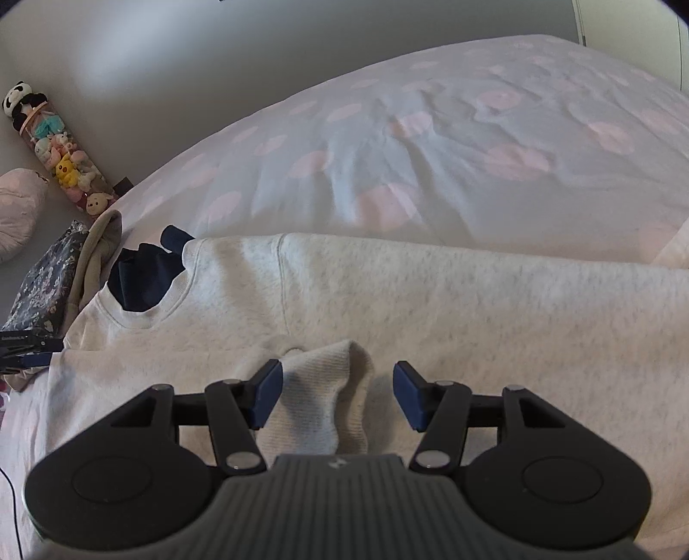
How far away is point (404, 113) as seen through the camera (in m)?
0.422

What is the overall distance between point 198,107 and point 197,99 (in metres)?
0.047

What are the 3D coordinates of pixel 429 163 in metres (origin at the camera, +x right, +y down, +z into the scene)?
(0.097, -0.135, 0.319)

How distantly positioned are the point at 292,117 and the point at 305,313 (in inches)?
20.93

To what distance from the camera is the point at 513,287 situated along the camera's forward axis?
175 millimetres

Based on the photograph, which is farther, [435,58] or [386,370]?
[435,58]

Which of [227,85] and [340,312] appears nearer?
[340,312]

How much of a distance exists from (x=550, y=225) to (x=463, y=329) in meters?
0.124

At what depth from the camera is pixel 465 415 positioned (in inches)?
2.93

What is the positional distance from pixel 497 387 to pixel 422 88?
1.694 feet

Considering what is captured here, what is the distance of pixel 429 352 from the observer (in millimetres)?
190

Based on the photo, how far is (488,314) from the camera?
0.182 m

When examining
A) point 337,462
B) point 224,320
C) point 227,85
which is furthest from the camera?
point 227,85

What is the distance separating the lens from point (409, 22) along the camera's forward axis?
1098mm

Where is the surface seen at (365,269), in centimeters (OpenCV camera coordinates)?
(1.8, -1.4, 23.2)

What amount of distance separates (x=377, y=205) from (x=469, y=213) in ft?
0.300

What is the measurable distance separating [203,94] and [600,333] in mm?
1766

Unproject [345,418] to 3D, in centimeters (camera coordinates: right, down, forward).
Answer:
(0.2, 5.9, 13.8)

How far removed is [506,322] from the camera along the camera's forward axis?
0.573 ft

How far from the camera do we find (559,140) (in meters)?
0.270

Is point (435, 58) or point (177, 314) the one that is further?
point (435, 58)

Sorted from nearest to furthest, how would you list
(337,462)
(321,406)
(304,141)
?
(337,462), (321,406), (304,141)

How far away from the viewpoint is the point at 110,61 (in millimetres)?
1027
